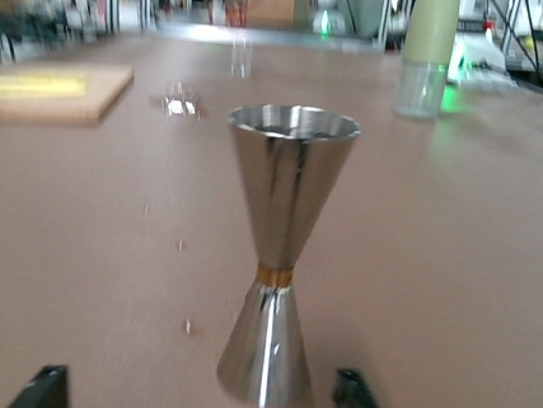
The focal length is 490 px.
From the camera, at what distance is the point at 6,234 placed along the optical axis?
307mm

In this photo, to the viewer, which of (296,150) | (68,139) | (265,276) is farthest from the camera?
(68,139)

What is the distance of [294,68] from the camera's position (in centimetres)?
125.4

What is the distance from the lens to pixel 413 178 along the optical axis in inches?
19.66

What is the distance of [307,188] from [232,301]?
0.391 feet

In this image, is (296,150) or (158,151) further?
(158,151)

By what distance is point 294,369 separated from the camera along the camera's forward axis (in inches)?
8.17

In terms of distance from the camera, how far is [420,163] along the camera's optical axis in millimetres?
550

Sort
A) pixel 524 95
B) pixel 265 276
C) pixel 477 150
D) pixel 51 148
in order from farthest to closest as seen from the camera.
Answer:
pixel 524 95, pixel 477 150, pixel 51 148, pixel 265 276

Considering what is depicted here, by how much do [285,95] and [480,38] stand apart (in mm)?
568

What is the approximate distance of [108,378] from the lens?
20.4 cm

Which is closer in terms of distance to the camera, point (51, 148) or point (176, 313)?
point (176, 313)

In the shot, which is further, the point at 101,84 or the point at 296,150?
the point at 101,84

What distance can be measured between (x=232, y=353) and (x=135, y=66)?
0.956 metres

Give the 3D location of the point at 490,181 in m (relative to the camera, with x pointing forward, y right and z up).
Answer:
(0.514, 0.220, 0.023)

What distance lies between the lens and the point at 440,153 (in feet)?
1.964

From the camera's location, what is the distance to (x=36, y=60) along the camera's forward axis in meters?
1.018

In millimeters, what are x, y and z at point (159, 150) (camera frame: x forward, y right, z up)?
(504, -117, 56)

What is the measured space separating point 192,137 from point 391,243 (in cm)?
28.6

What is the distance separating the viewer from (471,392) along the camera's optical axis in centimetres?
22.3

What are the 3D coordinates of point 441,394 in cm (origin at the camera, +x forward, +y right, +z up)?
(21.9, 7.3, -8.2)

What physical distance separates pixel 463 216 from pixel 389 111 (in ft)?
1.400

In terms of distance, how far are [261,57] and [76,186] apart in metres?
1.068
